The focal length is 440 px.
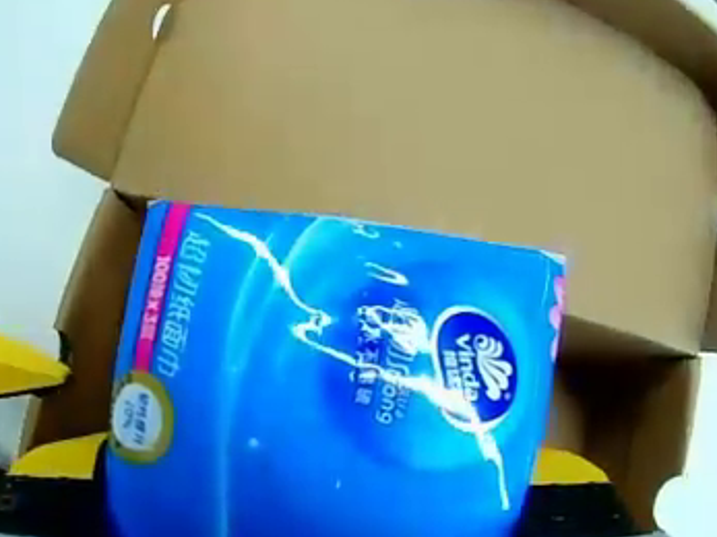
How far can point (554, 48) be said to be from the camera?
0.17 m

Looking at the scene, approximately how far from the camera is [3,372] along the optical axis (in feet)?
0.38

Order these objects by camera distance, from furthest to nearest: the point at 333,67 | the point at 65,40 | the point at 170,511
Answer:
the point at 65,40
the point at 333,67
the point at 170,511

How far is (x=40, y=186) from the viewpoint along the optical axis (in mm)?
235

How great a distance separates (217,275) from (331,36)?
123 mm

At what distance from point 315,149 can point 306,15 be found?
5.9 cm

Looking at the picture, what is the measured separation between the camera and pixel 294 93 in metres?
0.15

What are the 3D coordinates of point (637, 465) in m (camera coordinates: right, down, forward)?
(0.156, 0.106, 0.183)

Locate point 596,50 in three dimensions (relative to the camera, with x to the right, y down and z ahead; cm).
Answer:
(11.9, -10.1, 16.8)

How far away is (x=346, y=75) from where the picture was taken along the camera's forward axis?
0.16 meters

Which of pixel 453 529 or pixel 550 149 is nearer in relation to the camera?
pixel 453 529

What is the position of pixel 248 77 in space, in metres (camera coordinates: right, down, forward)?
(-0.041, -0.074, 0.153)

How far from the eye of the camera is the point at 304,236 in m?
0.08

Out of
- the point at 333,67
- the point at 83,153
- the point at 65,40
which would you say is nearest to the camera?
the point at 83,153

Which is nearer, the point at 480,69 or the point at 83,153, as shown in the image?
the point at 83,153

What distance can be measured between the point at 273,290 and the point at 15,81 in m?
0.35

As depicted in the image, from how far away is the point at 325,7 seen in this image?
0.512 feet

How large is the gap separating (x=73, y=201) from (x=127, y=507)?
0.24 meters

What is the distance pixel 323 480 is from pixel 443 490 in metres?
0.02

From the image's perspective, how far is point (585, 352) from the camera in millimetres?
209

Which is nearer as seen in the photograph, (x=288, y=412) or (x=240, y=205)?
(x=288, y=412)

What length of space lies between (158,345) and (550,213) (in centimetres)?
15.1

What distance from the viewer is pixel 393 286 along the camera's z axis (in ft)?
0.26
